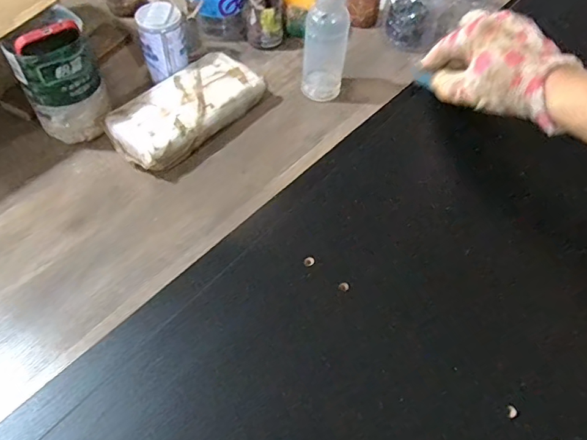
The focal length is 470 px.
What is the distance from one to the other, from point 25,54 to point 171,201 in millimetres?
253

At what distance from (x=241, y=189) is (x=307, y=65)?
24.3 cm

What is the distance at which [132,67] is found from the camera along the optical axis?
818 mm

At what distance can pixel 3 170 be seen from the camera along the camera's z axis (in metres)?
0.690

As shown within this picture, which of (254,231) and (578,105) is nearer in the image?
(578,105)

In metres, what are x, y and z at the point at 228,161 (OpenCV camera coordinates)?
(-0.099, -0.089, 0.711)

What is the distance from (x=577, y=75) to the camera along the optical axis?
0.351 metres

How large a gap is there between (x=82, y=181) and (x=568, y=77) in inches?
23.44

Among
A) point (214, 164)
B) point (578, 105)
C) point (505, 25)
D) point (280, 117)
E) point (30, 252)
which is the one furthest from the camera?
point (280, 117)

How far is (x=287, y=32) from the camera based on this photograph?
2.851 feet

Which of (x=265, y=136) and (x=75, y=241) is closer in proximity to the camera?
(x=75, y=241)

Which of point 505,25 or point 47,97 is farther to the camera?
point 47,97

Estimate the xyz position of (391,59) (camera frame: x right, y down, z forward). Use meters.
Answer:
(0.190, -0.311, 0.910)

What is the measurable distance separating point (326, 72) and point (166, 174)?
1.008ft

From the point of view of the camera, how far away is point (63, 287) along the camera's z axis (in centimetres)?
56.1

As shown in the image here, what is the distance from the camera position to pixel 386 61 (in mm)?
911

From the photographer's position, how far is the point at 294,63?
85.6 cm

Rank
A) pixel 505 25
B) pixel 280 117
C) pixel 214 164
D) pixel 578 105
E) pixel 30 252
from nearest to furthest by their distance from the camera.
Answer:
pixel 578 105 → pixel 505 25 → pixel 30 252 → pixel 214 164 → pixel 280 117

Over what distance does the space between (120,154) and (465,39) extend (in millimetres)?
496

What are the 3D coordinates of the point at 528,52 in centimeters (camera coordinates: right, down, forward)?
(18.1, -12.9, 36.4)

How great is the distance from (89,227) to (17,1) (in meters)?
0.310

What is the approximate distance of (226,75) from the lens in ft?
2.381

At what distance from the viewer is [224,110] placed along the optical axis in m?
0.704
